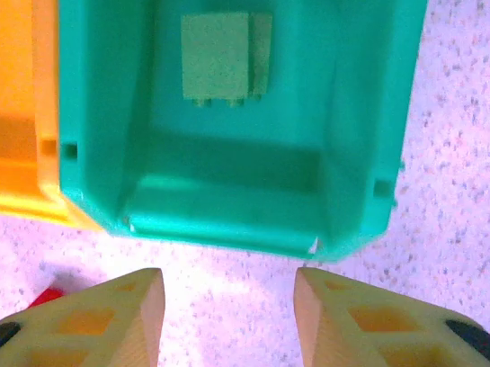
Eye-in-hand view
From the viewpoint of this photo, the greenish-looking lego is 15.7 cm away.
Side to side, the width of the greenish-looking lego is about 4.2 cm.
